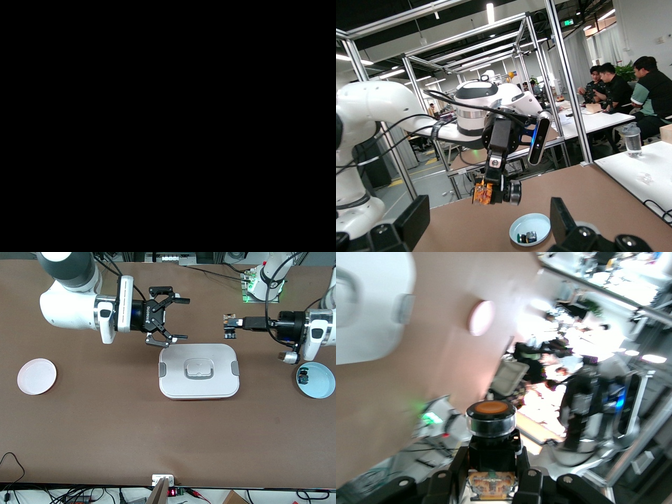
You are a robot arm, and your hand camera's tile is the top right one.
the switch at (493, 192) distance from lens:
17.0 in
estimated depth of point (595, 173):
46.2 in
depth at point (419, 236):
5.2 in
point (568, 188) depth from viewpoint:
44.1 in
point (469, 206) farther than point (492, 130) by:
31.8 in
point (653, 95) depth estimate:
80.6 in
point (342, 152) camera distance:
22.0 in
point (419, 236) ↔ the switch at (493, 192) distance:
12.2 in
